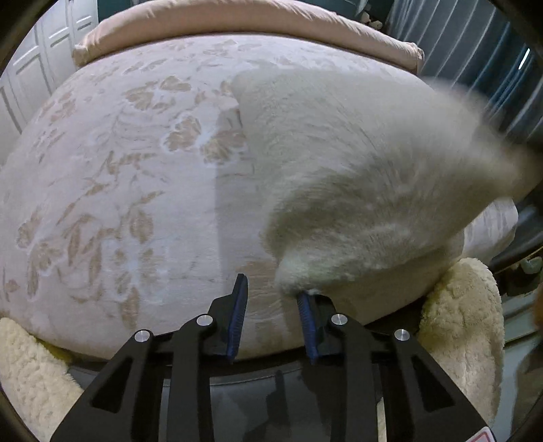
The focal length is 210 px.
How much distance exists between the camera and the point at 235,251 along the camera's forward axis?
0.556 feet

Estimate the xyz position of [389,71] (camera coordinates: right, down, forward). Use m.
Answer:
(0.506, -0.679, 0.613)

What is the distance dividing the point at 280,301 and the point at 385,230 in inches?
3.82

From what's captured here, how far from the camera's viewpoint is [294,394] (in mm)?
148

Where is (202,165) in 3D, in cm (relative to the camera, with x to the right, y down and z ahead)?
(-7.3, -6.6, 20.3)

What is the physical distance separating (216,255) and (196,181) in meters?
0.079

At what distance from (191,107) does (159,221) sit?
0.189 meters

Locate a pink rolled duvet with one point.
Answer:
(237, 20)

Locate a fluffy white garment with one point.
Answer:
(356, 163)

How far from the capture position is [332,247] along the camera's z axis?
4.02 inches

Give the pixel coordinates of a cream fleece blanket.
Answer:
[461, 326]

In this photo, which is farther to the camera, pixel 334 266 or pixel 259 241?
pixel 259 241

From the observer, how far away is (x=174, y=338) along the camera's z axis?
6.5 cm

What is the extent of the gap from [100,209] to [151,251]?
8.3cm

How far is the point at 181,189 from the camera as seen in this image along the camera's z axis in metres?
0.186

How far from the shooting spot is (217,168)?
204 millimetres

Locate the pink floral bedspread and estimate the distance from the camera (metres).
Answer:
(118,177), 0.180 metres

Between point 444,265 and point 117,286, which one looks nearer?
point 117,286

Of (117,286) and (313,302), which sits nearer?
(313,302)

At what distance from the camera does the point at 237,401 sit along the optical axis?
140mm

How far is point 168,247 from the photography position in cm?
16.0
